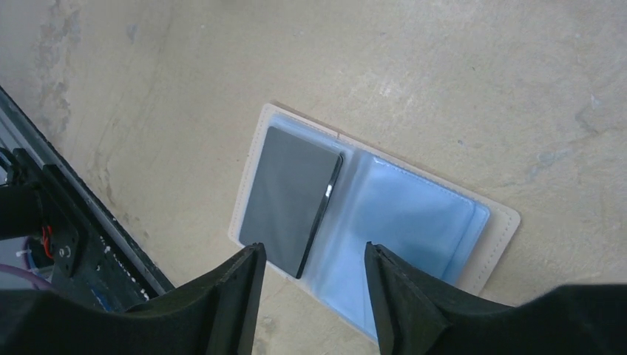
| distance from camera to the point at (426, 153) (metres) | 0.167 |
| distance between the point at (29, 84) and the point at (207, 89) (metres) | 0.348 |
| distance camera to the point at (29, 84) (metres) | 0.419 |
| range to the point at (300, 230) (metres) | 0.202 |
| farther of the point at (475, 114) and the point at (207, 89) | point at (207, 89) |
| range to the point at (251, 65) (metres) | 0.222 |
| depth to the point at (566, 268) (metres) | 0.140 |
